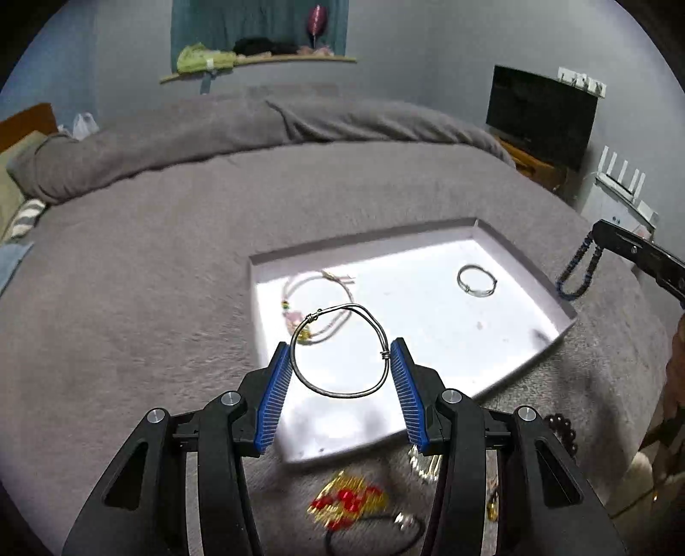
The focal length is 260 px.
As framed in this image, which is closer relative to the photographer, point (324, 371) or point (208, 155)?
point (324, 371)

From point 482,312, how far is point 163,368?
30.6 centimetres

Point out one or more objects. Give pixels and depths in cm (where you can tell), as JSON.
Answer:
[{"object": "pink cord necklace", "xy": [293, 285]}, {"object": "white shallow tray", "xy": [517, 256], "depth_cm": 26.5}, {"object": "dark wire bangle", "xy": [325, 386]}, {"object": "silver bangle", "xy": [476, 279]}, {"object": "black cord", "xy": [376, 535]}]

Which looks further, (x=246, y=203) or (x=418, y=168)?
(x=418, y=168)

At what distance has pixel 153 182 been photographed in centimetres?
47.8

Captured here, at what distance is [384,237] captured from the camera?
0.28m

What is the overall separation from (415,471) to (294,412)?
0.09 metres

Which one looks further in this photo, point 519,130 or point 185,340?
point 519,130

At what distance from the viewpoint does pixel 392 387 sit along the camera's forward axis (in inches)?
7.25

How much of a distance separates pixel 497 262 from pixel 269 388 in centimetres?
31.2

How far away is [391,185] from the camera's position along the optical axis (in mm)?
444

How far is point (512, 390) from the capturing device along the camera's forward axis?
0.17 m

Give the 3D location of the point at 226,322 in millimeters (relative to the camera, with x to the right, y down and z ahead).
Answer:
(-109, 37, 228)

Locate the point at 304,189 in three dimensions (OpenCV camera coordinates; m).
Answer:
(-0.064, -0.158, 0.423)

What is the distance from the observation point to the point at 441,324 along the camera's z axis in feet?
0.75

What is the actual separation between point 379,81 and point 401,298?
240.8cm

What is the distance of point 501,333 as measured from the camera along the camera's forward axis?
0.711 feet

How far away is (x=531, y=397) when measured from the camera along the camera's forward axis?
167 mm
